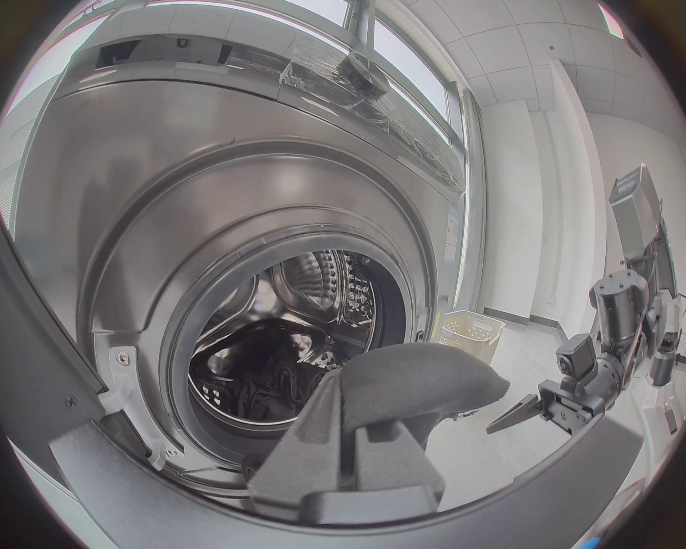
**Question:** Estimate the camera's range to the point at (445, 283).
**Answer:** Approximately 34.0 centimetres.

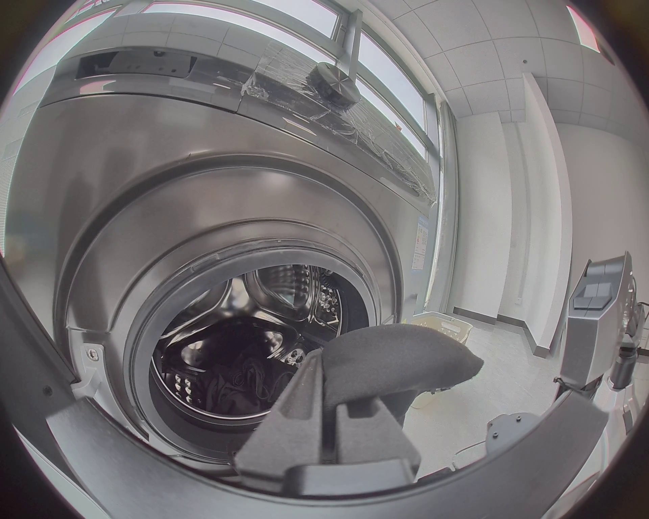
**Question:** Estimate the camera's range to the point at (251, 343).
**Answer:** Approximately 44.5 centimetres.

